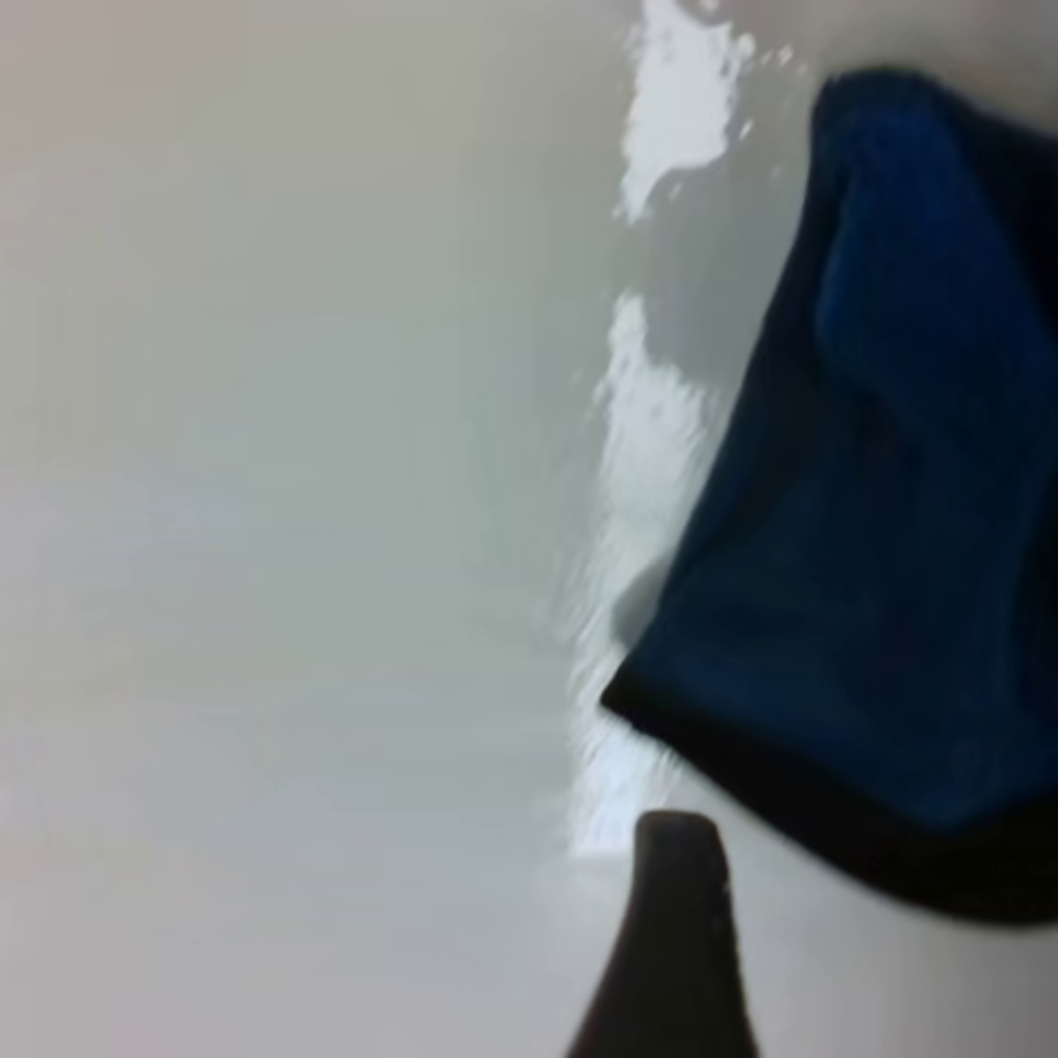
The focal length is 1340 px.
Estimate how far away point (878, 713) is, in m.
0.21
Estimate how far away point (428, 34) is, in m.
0.20
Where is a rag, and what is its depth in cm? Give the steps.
Position in the image: (970, 508)
Edge pixels: (918, 73), (918, 904)
Span in the image = 904 - 73 = 831 px
True span ≈ 13.2 cm
Distance from the camera = focal length * true span / span in the image = 1340 * 13.2 / 831 = 21.3 cm
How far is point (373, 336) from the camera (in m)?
0.22
